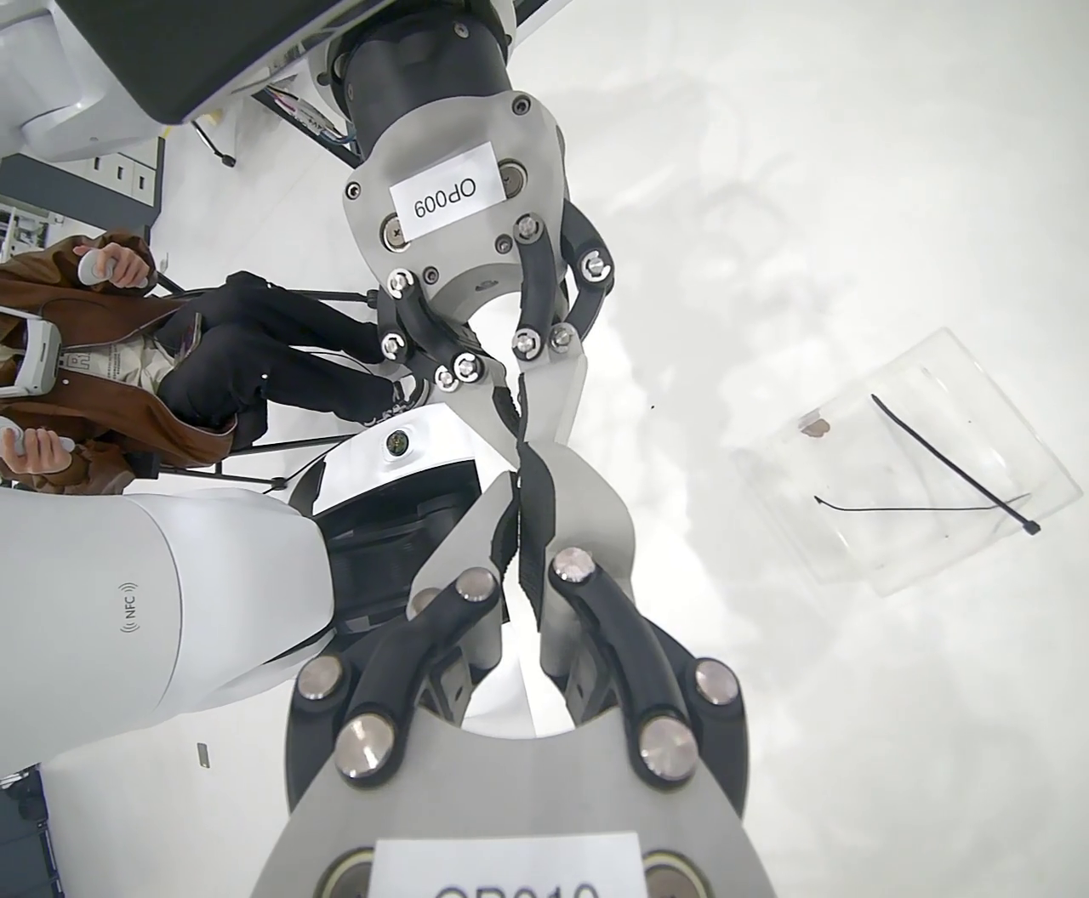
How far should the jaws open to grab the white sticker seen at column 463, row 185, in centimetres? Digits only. 1.8
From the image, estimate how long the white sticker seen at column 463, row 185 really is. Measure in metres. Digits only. 0.034
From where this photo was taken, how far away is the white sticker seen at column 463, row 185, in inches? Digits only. 4.8
